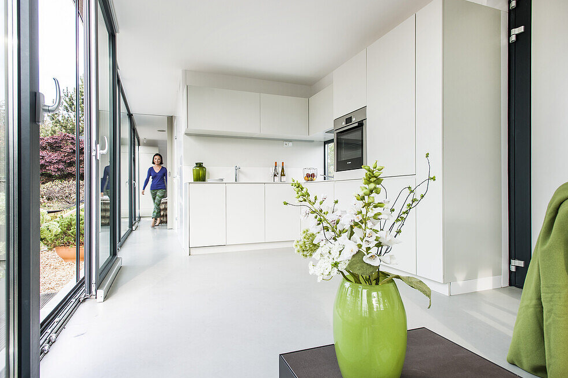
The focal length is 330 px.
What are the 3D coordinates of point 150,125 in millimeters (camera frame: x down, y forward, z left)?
(-1611, 8330, 3366)

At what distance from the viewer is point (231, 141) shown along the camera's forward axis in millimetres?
4758

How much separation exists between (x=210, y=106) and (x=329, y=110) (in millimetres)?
1540

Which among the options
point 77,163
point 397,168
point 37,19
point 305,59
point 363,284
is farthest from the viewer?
point 305,59

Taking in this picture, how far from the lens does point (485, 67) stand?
250cm

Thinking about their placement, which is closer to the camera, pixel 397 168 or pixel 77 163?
pixel 77 163

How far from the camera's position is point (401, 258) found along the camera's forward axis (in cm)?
280

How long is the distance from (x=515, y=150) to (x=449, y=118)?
635 mm

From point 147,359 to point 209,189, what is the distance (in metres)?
2.72

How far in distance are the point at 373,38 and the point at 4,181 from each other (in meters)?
3.53

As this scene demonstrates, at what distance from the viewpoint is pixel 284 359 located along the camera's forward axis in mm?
795

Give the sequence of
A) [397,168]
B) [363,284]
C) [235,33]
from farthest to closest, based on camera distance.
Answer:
[235,33] → [397,168] → [363,284]

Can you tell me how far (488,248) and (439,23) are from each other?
1725mm

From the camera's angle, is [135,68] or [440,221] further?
[135,68]

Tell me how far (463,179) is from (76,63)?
2.88 m

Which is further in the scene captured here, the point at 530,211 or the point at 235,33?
the point at 235,33

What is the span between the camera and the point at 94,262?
2.36 m

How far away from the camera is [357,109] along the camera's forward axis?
3.45 m

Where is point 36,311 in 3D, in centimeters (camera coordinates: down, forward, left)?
(42, 113, 84)

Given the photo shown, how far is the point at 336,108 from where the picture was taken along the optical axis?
3882 mm

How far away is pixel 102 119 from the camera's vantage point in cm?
281

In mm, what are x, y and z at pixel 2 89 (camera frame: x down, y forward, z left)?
(-292, 978, 826)

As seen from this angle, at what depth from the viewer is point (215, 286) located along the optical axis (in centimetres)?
264
